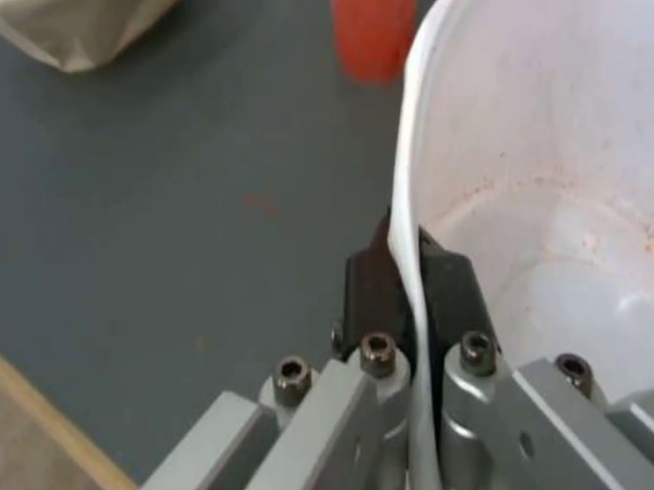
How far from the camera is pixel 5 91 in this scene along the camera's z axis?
338 millimetres

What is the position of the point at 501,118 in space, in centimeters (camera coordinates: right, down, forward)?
(7.8, -4.3, 18.4)

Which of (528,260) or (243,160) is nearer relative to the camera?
(528,260)

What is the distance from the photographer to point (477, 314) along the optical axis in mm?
99

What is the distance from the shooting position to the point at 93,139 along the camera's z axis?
0.305m

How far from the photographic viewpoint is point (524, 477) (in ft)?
0.250

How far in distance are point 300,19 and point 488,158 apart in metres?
0.217

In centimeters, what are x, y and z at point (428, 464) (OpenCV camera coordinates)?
(2.3, 3.8, 9.6)

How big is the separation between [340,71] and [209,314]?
16.6 cm

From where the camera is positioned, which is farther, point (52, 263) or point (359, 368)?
point (52, 263)

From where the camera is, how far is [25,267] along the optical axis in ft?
0.841

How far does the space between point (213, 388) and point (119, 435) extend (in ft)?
0.144

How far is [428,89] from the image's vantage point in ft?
0.434

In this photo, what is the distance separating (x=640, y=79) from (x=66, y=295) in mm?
298

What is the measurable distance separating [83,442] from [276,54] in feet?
0.757

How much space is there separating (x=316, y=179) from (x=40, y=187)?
177 millimetres

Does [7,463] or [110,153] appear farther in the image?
[7,463]

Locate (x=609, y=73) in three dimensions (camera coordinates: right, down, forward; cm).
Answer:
(12.6, -5.7, 17.8)

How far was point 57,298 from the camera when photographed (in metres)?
0.245

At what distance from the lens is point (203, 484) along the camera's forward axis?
67mm

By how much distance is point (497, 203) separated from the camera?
199mm

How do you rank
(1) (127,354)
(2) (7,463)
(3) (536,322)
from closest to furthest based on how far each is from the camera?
(3) (536,322) < (1) (127,354) < (2) (7,463)

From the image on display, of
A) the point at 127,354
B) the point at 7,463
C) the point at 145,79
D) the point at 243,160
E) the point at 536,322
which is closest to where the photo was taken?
the point at 536,322
